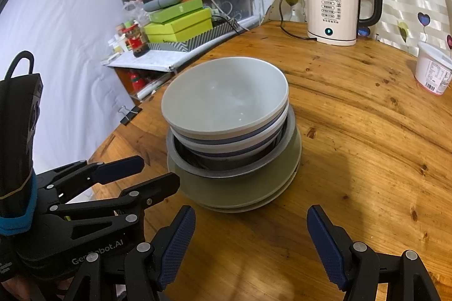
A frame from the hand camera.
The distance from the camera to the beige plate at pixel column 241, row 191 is 17.1 centimetres.
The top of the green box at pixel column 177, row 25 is 10.1 centimetres above the table.
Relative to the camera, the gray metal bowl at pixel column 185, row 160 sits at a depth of 16.4 centimetres.
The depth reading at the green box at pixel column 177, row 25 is 44.3 centimetres.
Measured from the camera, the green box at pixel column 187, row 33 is 48.2 centimetres away.
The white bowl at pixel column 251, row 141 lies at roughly 13.8 centimetres from the camera.
